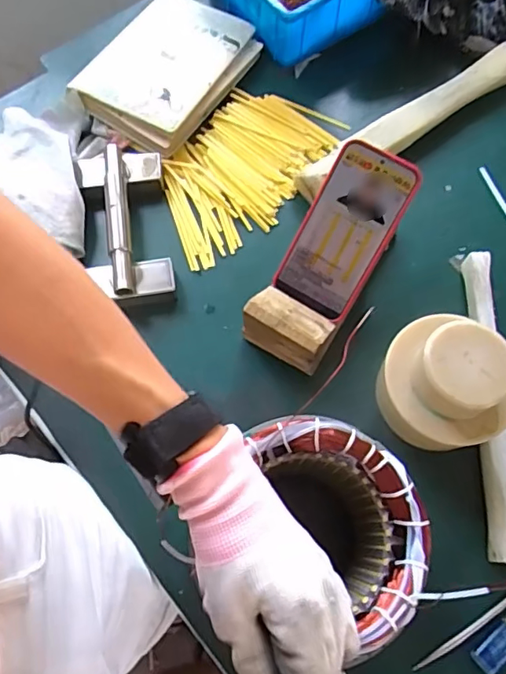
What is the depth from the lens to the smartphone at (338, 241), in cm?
52.3
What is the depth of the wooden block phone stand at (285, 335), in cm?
52.4
